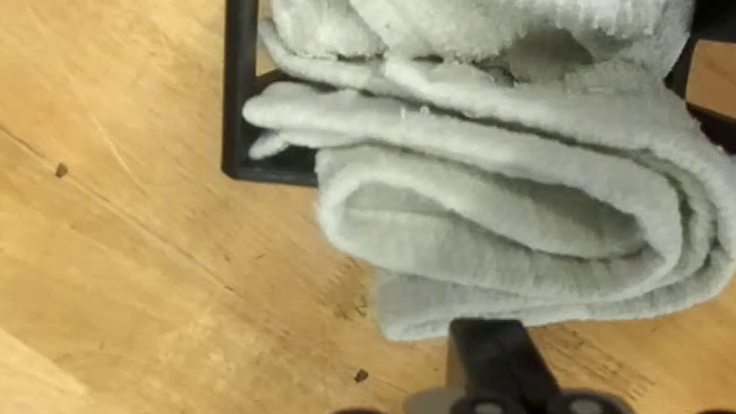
For this image, determine the depth of the pale cloth near <518, 122>. Measure in centimetres. A rough figure will do. Number only. 18
Measure how much further back point <570, 381> is relative to point <407, 217>. Measure in centimetres. A rough figure will do. Number only. 15
Which has more distance from the camera: point <77, 230> or point <291, 102>? point <77, 230>
Depth to point <164, 235>, please. Measure in centimetres. A rough figure will do. Number only. 35
i need the depth for point <572, 272>
Measure in centimetres. A rough figure will do. Number only. 19
Depth estimate for point <251, 175>, please. Measure in centimetres. A rough figure will do. Number only. 20
Distance, the pale cloth near <518, 122> to point <291, 102>, in centimetres? A rough figure will do. Number only. 5
